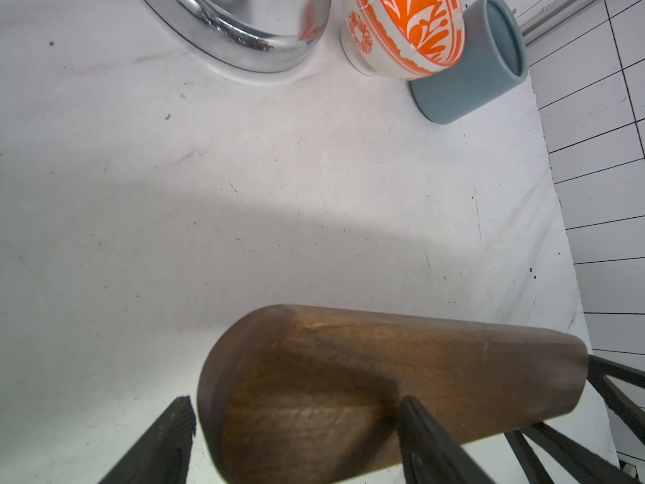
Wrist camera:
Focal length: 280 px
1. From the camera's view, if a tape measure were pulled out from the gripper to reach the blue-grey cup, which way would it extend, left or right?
right
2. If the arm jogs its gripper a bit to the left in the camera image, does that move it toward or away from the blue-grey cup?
away from
